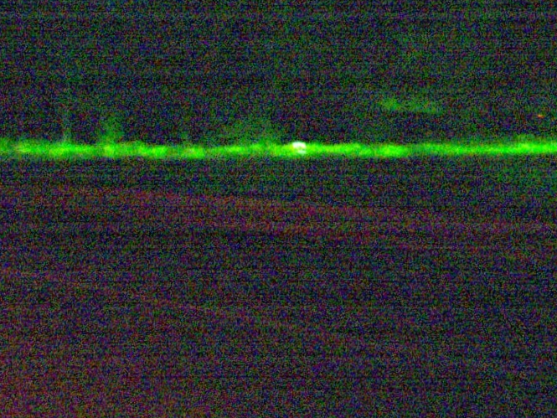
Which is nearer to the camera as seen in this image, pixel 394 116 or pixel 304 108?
pixel 304 108

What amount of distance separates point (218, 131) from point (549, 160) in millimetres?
29438

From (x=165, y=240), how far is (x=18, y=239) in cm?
209

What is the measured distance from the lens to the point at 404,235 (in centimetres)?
673

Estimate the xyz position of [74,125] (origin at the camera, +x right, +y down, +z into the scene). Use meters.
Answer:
(-16.92, -6.81, 68.78)

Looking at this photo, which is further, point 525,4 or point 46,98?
point 46,98

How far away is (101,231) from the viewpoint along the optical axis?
10.8 meters

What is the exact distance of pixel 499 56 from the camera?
5898 centimetres

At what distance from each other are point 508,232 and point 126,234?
4.43 m

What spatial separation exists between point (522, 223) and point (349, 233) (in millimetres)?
1527

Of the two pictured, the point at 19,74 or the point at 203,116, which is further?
the point at 19,74

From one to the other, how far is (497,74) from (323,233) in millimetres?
50256

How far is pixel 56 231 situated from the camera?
10.1 m

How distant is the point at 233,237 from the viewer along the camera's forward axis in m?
9.47

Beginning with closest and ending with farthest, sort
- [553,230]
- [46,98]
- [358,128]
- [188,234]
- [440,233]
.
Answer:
1. [553,230]
2. [440,233]
3. [188,234]
4. [358,128]
5. [46,98]

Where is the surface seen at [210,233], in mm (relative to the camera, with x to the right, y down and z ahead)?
(-748, 247, 9276)

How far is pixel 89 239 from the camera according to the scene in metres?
10.5

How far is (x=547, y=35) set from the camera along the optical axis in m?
52.8

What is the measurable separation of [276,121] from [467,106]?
16433 millimetres

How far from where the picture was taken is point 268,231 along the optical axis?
773cm

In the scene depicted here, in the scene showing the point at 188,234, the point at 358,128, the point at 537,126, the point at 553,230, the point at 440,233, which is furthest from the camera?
the point at 358,128

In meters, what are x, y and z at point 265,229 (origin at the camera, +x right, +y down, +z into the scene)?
(-0.13, 0.18, 7.78)

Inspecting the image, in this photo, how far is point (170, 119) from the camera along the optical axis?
209ft
